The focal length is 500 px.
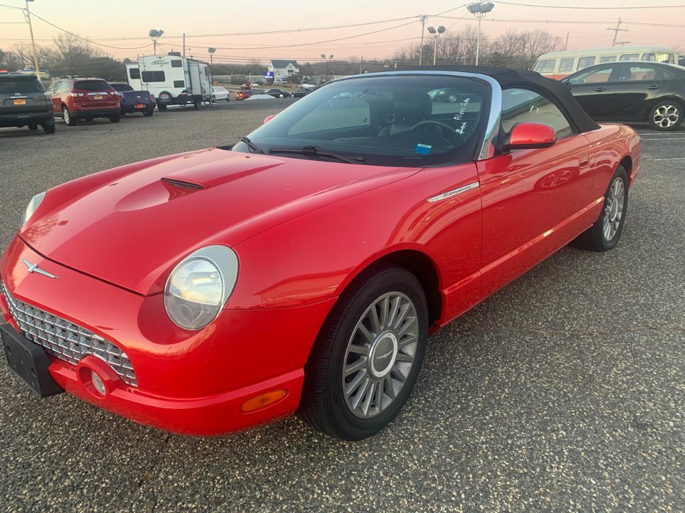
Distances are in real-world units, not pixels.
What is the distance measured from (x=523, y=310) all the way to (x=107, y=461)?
2.47 m

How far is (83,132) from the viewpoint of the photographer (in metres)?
14.6

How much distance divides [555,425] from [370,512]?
0.94 meters

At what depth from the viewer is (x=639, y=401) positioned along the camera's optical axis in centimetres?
231

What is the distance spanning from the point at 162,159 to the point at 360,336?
1806mm

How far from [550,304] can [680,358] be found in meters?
0.79

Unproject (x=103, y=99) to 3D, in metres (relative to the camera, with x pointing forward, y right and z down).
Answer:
(16.95, -8.10, -5.31)

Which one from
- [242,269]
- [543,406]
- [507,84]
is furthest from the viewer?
[507,84]

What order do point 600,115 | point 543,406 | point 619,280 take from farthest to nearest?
1. point 600,115
2. point 619,280
3. point 543,406

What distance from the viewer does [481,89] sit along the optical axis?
2787 mm

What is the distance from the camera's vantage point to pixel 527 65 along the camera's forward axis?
49.9 metres

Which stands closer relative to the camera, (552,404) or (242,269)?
(242,269)

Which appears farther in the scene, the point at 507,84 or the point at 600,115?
the point at 600,115

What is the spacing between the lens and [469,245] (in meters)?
2.39

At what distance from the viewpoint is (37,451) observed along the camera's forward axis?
1997 millimetres

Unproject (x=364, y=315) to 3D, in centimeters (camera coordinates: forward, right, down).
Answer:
(190, 8, 22)

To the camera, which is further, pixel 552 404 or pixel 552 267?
pixel 552 267

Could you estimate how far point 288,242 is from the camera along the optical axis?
1.70 metres

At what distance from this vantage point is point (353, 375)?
6.55 ft

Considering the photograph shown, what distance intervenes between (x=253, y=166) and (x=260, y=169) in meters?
0.09

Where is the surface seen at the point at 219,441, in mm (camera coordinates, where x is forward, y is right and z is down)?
(2061, -505, 764)

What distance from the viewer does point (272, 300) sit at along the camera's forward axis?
1611mm

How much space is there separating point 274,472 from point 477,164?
1669 millimetres
